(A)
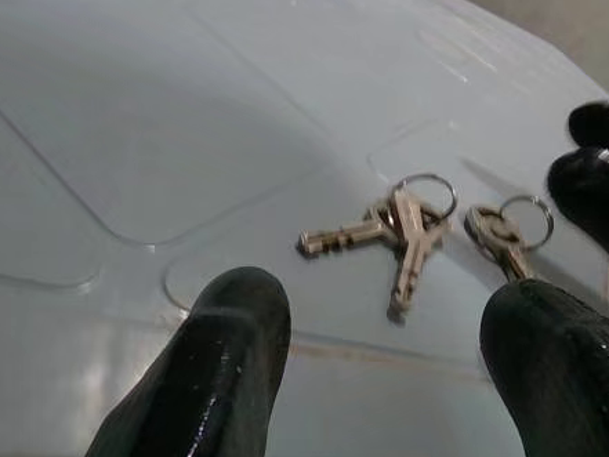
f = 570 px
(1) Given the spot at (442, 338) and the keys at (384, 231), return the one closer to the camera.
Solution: the spot at (442, 338)
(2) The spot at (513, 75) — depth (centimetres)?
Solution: 53.6 cm
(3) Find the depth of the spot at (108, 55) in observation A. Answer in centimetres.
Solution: 19.6 cm
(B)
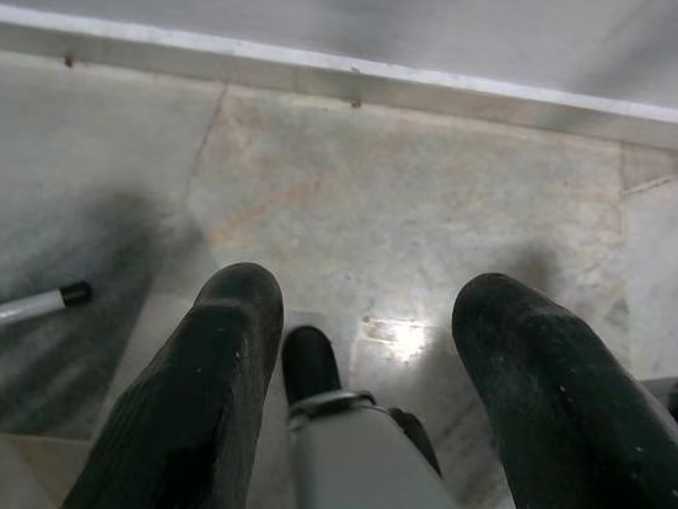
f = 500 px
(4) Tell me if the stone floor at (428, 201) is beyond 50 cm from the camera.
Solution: yep
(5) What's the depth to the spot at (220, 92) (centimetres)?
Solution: 67.2 cm
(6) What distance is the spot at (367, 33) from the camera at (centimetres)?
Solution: 53.6 cm
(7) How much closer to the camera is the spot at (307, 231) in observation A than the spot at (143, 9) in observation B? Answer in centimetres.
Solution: 38.6 cm
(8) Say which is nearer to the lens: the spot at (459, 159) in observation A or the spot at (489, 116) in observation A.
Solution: the spot at (459, 159) in observation A
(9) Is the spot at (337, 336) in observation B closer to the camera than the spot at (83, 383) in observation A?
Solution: nope
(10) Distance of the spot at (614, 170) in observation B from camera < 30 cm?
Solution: nope
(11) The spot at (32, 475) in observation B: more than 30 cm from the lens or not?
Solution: yep
